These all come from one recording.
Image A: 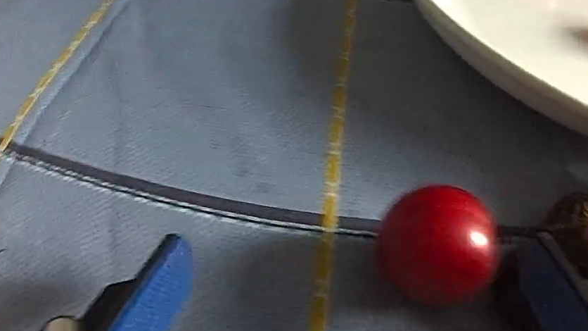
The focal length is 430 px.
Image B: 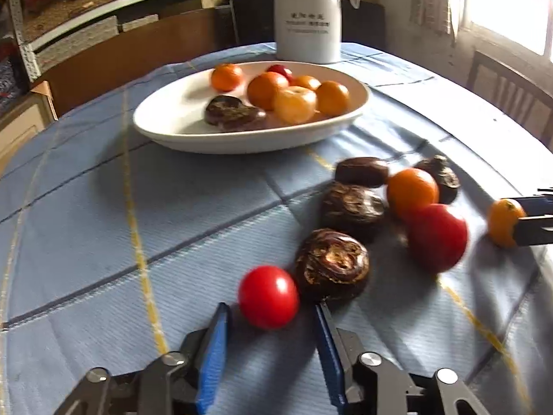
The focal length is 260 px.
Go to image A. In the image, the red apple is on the right.
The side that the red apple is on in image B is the right.
